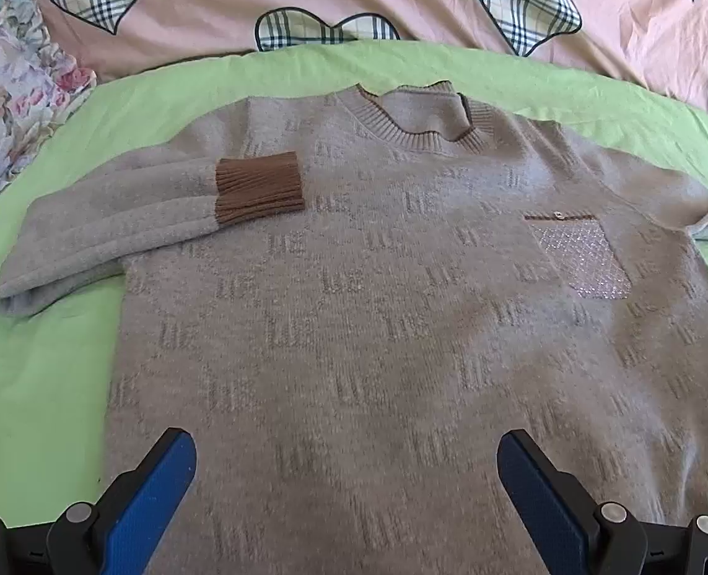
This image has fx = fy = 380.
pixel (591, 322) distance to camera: 9 inches.
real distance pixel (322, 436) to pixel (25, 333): 9 inches.
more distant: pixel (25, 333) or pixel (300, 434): Pixel (25, 333).
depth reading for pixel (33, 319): 8 inches.
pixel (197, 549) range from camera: 5 inches.
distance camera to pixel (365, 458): 6 inches.
